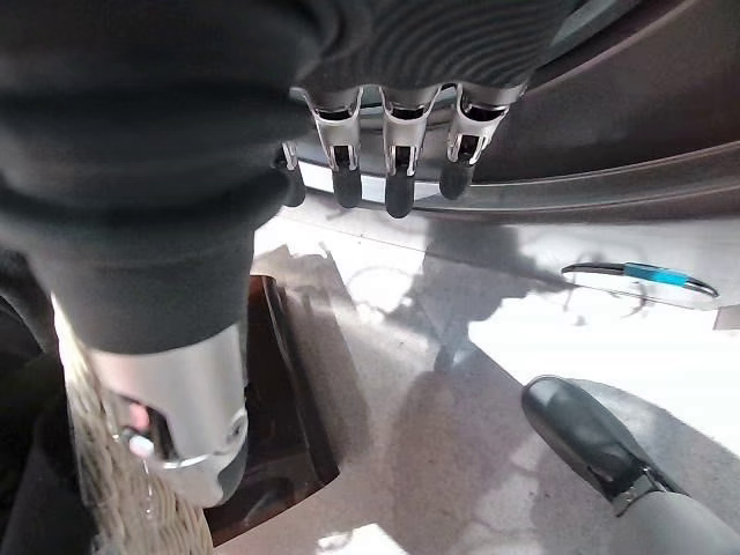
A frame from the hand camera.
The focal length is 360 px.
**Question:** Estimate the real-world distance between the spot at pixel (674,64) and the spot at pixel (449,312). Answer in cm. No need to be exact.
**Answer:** 40cm

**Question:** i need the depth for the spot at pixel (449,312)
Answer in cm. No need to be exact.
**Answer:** 52cm

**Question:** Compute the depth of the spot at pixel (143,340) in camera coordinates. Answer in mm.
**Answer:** 66mm

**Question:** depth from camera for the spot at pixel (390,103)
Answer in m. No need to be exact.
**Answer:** 0.13m

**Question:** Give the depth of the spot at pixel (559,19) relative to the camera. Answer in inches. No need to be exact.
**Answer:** 3in

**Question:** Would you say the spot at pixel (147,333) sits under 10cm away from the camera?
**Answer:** Yes

